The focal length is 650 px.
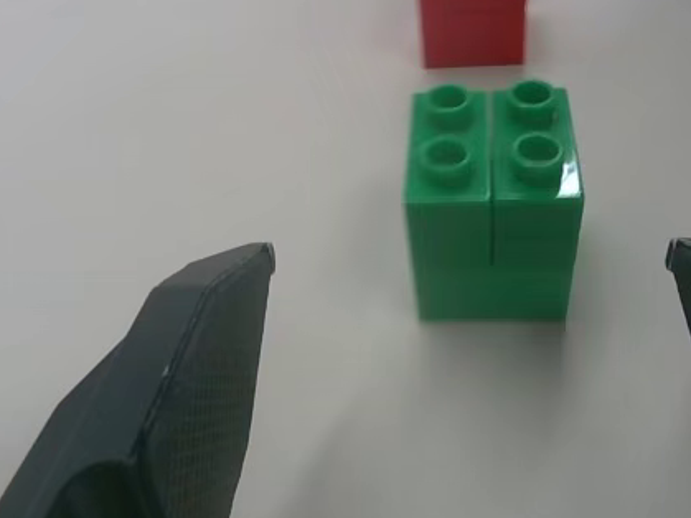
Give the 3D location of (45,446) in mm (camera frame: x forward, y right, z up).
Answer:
(62, -27, -17)

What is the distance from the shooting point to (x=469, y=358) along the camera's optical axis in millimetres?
126

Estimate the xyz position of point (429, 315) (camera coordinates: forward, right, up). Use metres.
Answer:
(0.133, 0.017, -0.011)

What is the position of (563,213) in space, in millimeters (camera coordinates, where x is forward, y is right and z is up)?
(107, 37, 8)

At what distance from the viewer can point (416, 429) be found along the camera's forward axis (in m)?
0.119

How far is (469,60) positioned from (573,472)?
0.410 feet

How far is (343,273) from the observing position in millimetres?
145

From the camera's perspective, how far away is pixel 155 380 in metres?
0.065

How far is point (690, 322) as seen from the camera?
93mm

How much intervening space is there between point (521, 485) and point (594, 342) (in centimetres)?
3.2

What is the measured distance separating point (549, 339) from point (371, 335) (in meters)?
0.035

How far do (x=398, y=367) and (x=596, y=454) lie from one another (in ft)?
0.129

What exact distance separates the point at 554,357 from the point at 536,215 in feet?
0.101

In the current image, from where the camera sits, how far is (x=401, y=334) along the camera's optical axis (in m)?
0.133

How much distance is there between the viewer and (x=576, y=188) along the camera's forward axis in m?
0.106

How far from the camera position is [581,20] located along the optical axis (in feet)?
0.649

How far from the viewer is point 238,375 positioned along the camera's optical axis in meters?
0.083

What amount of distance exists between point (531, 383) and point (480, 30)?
0.354ft
